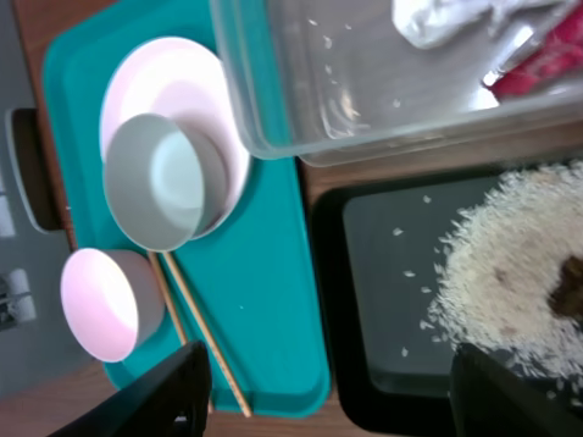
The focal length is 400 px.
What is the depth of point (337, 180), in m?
0.324
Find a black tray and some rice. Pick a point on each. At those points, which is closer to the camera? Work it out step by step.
Black tray: pixel (393, 386), depth ≈ 32.7 cm
Rice: pixel (564, 211), depth ≈ 25.6 cm
Comparison: 25.6 < 32.7
Answer: rice
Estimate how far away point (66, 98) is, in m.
0.455
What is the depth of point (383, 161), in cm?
30.6
